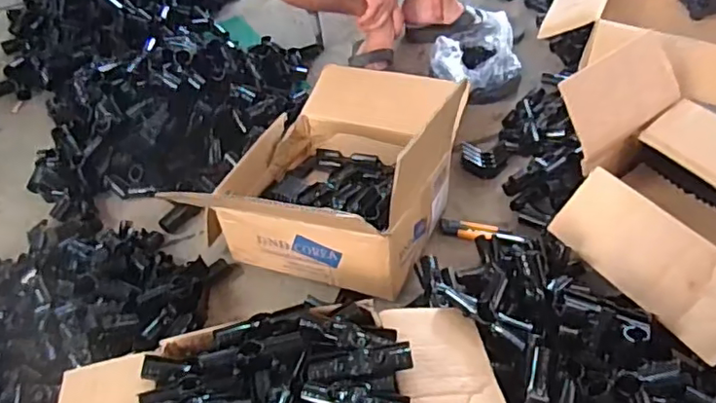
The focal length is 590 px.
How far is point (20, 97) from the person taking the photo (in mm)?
1484

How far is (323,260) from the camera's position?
940 mm

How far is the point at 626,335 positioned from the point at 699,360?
0.472ft

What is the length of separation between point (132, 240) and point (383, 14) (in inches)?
29.85

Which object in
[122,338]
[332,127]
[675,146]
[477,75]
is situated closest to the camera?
[122,338]

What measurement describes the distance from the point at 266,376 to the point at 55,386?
0.313 m

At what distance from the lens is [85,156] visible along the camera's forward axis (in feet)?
3.890

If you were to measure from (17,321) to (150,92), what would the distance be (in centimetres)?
51.1

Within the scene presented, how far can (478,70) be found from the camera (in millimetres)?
1321

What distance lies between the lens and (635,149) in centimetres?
107.5

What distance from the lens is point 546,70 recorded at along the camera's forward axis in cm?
138.1

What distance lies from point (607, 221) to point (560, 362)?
25.8 cm

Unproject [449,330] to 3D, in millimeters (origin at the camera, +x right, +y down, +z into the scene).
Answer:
(128, 180, 823)

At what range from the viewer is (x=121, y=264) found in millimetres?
1035

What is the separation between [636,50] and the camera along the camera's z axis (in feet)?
3.363

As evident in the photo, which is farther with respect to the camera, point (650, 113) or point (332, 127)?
point (332, 127)

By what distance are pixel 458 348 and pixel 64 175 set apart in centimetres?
87.0

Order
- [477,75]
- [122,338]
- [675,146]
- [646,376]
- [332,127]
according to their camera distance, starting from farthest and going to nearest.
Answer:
[477,75] > [332,127] > [675,146] > [122,338] > [646,376]

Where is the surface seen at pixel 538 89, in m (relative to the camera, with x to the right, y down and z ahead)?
(0.403, -0.251, 1.331)

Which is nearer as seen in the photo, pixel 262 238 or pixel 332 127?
pixel 262 238

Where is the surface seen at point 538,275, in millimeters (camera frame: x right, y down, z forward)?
(260, 107, 854)

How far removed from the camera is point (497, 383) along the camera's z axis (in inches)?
30.61

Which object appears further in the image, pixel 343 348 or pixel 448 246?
pixel 448 246
